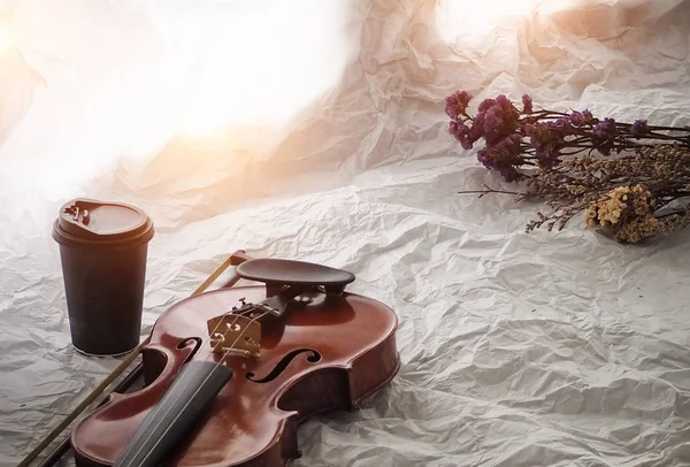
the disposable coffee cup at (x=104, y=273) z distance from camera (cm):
113.3
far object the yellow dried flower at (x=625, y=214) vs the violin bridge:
yellow dried flower
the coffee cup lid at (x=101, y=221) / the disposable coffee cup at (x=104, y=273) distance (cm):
4.7
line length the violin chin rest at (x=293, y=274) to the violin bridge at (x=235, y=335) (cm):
12.4
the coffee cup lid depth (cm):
115.0
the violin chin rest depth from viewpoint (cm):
116.9
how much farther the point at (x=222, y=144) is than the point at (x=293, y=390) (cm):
51.1
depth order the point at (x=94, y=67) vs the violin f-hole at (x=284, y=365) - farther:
point at (x=94, y=67)
